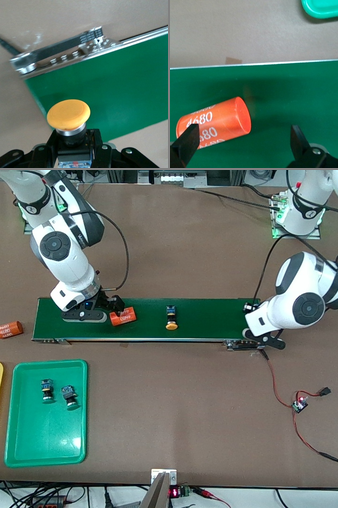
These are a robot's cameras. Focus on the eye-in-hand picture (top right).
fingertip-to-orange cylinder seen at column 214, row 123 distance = 4 centimetres
